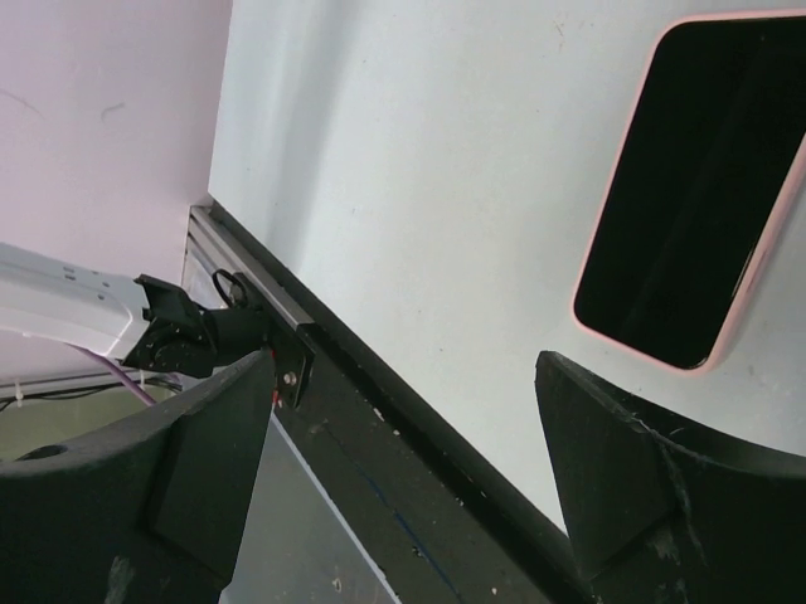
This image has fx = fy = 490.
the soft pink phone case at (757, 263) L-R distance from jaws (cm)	right by 14
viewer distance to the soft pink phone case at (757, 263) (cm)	20
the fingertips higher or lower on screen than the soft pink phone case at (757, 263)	lower
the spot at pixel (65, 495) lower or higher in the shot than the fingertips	lower
